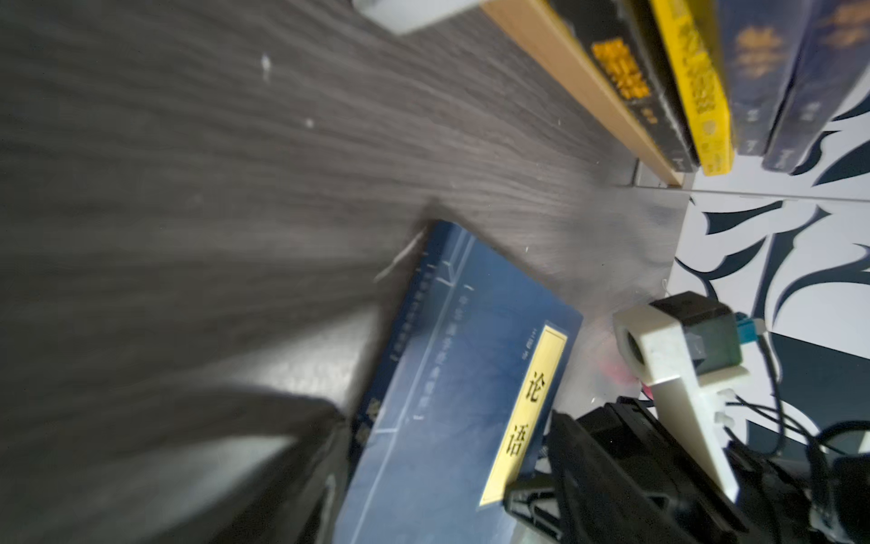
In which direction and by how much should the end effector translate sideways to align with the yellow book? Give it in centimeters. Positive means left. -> -7.9
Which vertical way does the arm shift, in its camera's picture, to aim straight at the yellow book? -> up
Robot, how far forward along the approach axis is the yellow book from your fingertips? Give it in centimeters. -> 4.5
